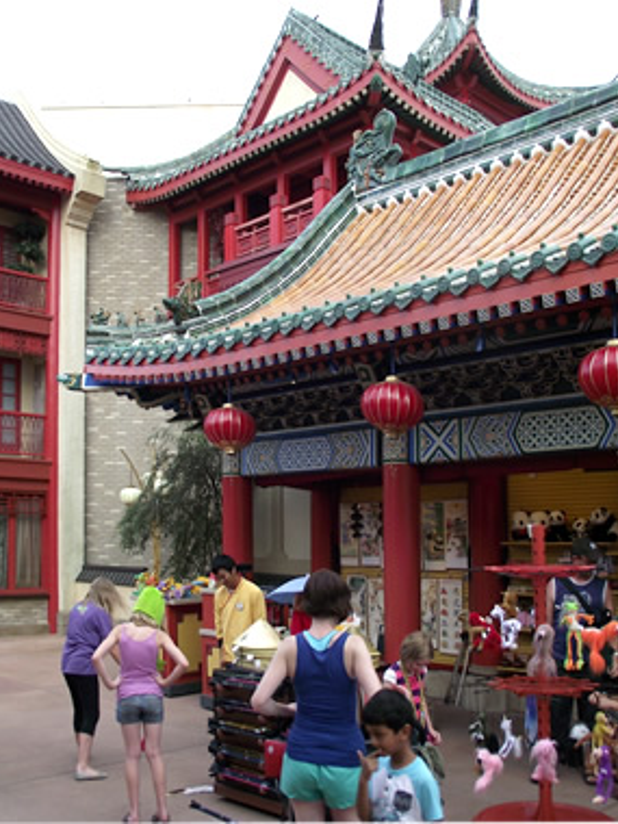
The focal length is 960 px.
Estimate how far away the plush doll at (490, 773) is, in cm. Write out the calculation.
Edge pixels: (483, 748), (480, 792)
True size ≈ 21.8 cm
Apparent size = √((483 - 480)² + (792 - 748)²) = 44 px
Distance = focal length · true size / apparent size = 960 · 21.8 / 44 = 475.6 cm
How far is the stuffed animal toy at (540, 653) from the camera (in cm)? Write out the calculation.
Edge pixels: (541, 624), (541, 676)
True size ≈ 30.9 cm
Apparent size = 676 - 624 = 52 px
Distance = focal length · true size / apparent size = 960 · 30.9 / 52 = 570.5 cm
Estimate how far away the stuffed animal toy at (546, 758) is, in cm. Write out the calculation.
Edge pixels: (544, 738), (544, 781)
True size ≈ 23.2 cm
Apparent size = 781 - 738 = 43 px
Distance = focal length · true size / apparent size = 960 · 23.2 / 43 = 518.0 cm
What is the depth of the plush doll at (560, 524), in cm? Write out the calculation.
Edge pixels: (558, 510), (558, 542)
True size ≈ 33.5 cm
Apparent size = 542 - 510 = 32 px
Distance = focal length · true size / apparent size = 960 · 33.5 / 32 = 1005.0 cm
